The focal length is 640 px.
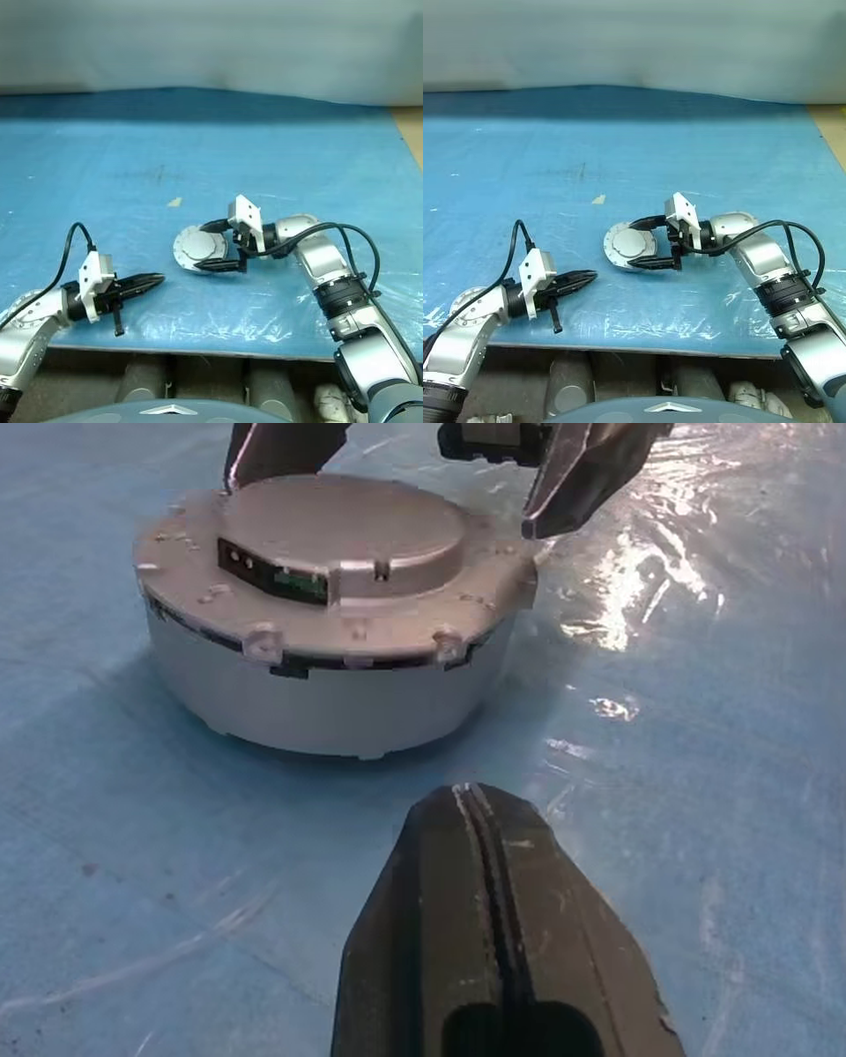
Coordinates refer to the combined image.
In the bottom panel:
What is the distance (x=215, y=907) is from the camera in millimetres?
124

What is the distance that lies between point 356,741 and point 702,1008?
88 mm

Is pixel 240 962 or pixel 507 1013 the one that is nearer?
pixel 507 1013

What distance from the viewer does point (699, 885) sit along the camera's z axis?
14.9 centimetres

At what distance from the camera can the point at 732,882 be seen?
15.1 cm

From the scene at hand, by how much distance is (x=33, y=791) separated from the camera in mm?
138

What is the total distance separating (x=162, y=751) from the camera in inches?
5.96

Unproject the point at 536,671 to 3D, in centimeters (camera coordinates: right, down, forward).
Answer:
(3.6, -2.2, 20.2)

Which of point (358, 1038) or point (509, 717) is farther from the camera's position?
point (509, 717)

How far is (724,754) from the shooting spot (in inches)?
7.36

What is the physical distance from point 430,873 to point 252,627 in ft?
0.235

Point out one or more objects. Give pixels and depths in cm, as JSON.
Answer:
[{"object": "housing", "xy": [328, 667], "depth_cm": 12.3}]

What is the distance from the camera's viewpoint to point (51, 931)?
0.380 ft

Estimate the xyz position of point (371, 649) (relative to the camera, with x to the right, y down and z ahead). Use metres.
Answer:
(-0.010, -0.017, 0.122)

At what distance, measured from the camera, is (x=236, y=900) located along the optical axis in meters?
0.126

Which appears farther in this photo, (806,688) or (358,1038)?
(806,688)

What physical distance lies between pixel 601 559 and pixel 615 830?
0.149 metres

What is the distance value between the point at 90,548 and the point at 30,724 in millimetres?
94
